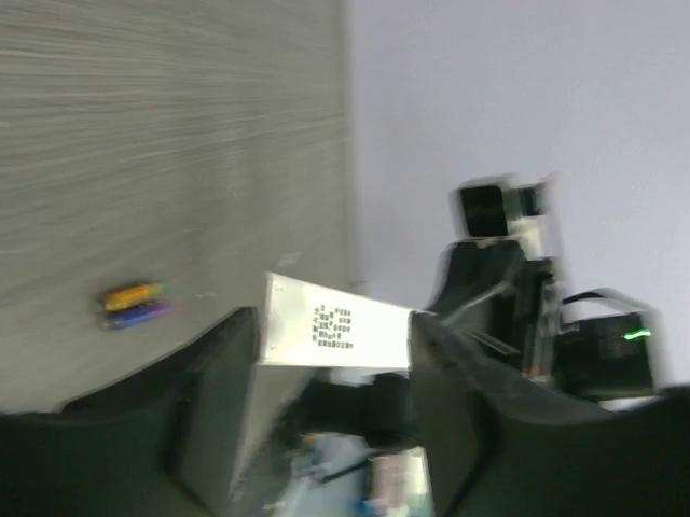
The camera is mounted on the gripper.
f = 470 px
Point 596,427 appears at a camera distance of 1.7 in.
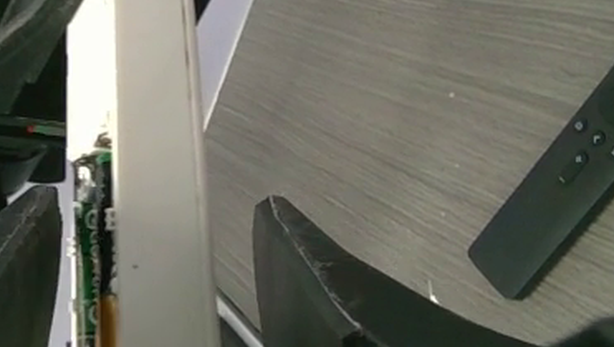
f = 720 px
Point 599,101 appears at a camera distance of 14.7 in.
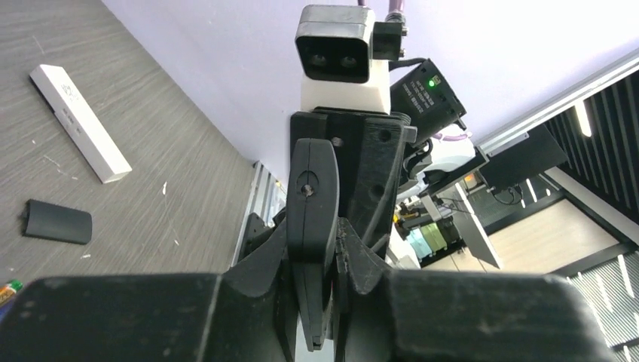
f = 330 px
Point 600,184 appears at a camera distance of 144.4 in.
